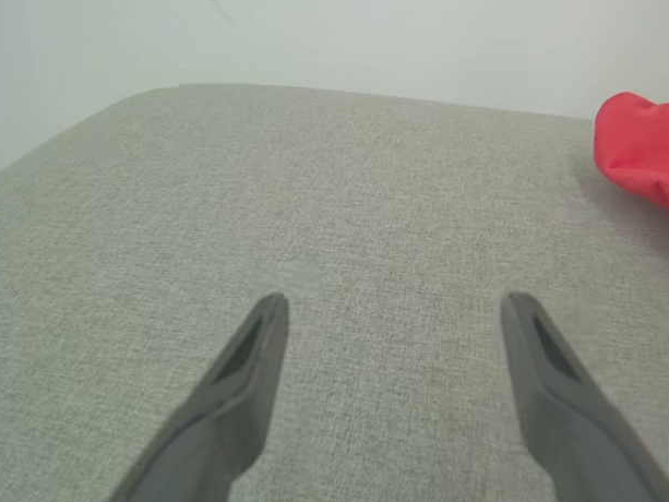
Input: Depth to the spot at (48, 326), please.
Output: about 224 millimetres
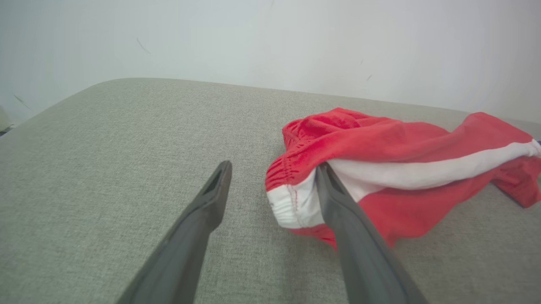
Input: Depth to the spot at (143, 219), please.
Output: about 154 millimetres
